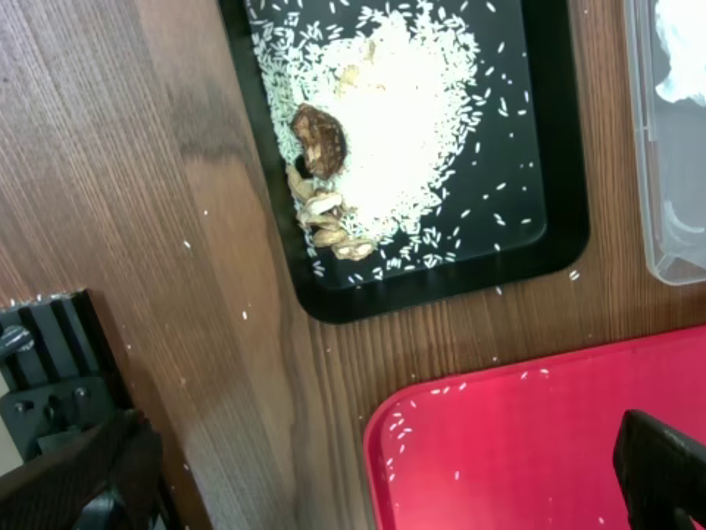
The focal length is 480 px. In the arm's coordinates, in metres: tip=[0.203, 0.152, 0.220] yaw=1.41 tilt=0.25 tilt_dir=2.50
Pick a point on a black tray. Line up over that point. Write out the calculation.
Black tray: pixel (542, 245)
Where the gripper would land: (345, 236)
Offset right in the picture ≈ 0.139 m
Offset up in the picture ≈ -0.008 m
Picture right, in the arm's axes = (cos(yaw), sin(yaw)) = (cos(1.41), sin(1.41)) = (0.160, 0.987)
Picture up, in the arm's axes = (-sin(yaw), cos(yaw)) = (-0.987, 0.160)
Move = offset right · picture right + offset up · picture up = 0.139 · (0.160, 0.987) + (-0.008) · (-0.987, 0.160) = (0.030, 0.136) m
Target = tip + move = (0.203, 0.152) + (0.030, 0.136) = (0.233, 0.288) m
Length of the move = √(0.030² + 0.136²) = 0.139 m
Lined up before the move (within 0.02 m)? 0.139 ≥ 0.02, so no
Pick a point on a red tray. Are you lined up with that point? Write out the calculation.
Red tray: pixel (490, 442)
Where the gripper would land: (345, 236)
Offset right in the picture ≈ 0.114 m
Offset up in the picture ≈ -0.169 m
Picture right, in the arm's axes = (cos(yaw), sin(yaw)) = (cos(1.41), sin(1.41)) = (0.160, 0.987)
Picture up, in the arm's axes = (-sin(yaw), cos(yaw)) = (-0.987, 0.160)
Move = offset right · picture right + offset up · picture up = 0.114 · (0.160, 0.987) + (-0.169) · (-0.987, 0.160) = (0.185, 0.085) m
Target = tip + move = (0.203, 0.152) + (0.185, 0.085) = (0.388, 0.237) m
Length of the move = √(0.185² + 0.085²) = 0.204 m
Lined up (within 0.02 m)? 0.204 ≥ 0.02, so no
